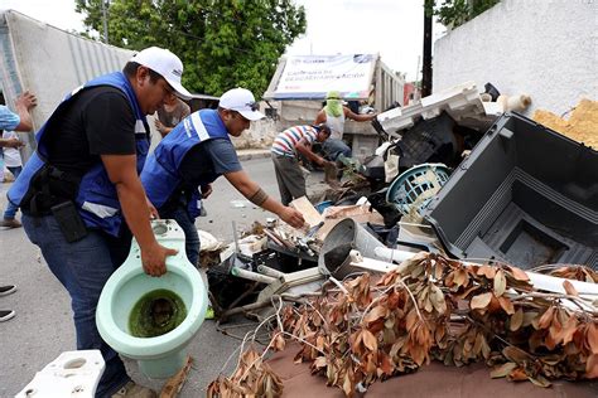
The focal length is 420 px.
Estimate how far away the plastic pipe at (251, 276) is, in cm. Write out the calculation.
Endpoints: (231, 270), (274, 282)
Real size ≈ 31.3 cm
Apparent size = √((274 − 231)² + (282 − 270)²) = 45 px
Distance from the camera = focal length × real size ÷ apparent size = 420 × 31.3 ÷ 45 = 292.1 cm
